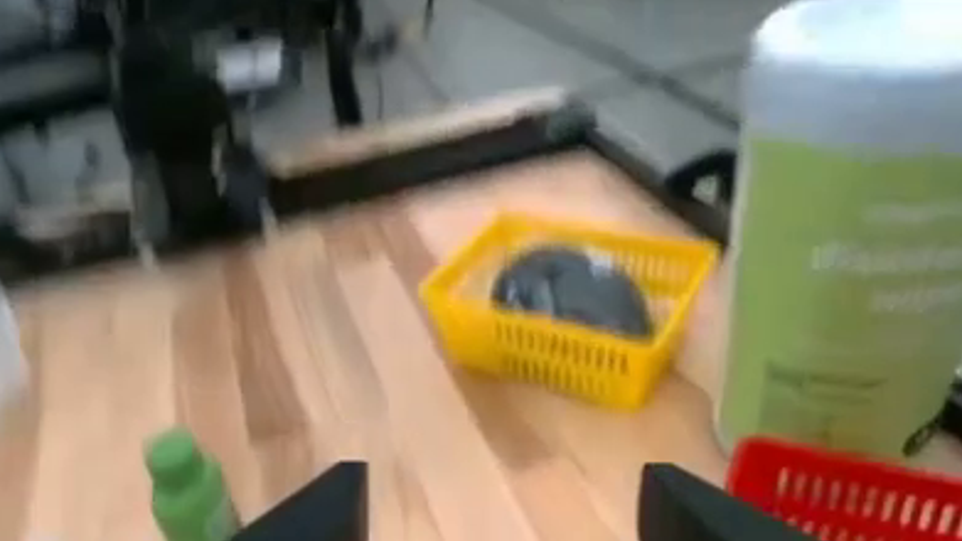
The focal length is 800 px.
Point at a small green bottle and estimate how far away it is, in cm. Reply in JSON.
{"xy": [195, 515], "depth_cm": 34.2}
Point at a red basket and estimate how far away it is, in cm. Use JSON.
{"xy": [946, 534], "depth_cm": 33.2}
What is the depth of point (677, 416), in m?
0.455
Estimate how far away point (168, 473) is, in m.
0.333
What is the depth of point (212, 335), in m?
0.583
